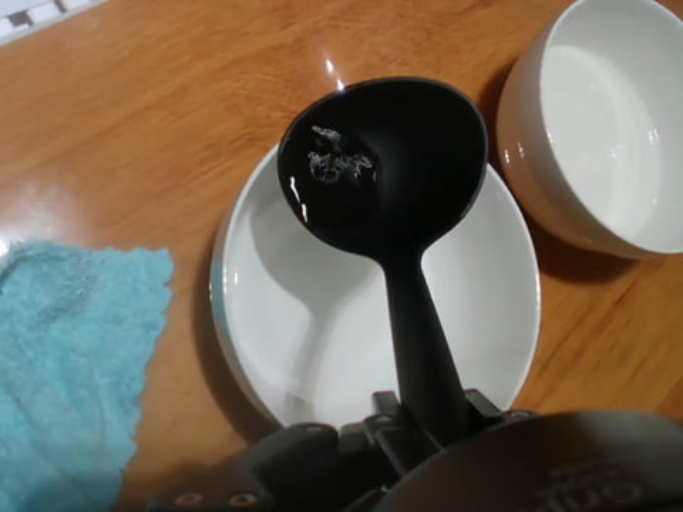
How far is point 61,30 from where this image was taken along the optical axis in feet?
1.161

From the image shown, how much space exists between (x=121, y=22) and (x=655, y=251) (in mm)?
350

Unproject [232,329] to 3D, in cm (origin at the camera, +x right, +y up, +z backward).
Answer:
(-4.8, -3.2, -28.1)

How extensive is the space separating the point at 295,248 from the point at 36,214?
0.463 ft

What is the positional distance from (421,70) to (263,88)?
12.3 cm

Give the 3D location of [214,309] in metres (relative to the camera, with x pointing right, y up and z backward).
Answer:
(-0.059, -0.025, -0.296)

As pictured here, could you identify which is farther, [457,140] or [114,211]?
[114,211]

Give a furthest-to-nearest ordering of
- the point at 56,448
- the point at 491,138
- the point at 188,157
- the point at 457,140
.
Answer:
the point at 491,138 > the point at 188,157 > the point at 56,448 > the point at 457,140

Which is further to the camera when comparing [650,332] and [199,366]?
[650,332]

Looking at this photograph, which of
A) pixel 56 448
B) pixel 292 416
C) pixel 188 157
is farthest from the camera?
pixel 188 157

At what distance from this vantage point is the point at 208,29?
392 millimetres

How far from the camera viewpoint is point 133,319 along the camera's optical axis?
342mm

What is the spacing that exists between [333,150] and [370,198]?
0.024 m

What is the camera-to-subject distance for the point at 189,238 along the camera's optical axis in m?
0.366

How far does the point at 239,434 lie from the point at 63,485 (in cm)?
9.4

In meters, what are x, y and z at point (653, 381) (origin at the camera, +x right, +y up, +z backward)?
(0.240, -0.097, -0.507)

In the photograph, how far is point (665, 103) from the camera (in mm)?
498

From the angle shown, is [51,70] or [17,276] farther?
[51,70]

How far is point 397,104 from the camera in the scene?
0.249m

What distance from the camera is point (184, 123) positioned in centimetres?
37.6

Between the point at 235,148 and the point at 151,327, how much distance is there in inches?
4.67

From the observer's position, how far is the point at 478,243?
38.4 centimetres

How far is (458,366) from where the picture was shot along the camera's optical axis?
0.379m
